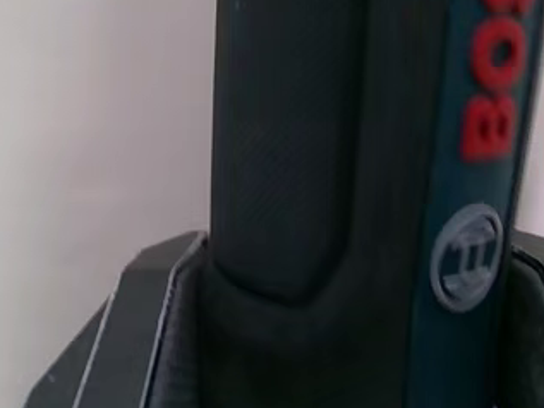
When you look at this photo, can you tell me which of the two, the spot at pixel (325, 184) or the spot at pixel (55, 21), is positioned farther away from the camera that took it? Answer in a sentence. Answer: The spot at pixel (55, 21) sits farther back.
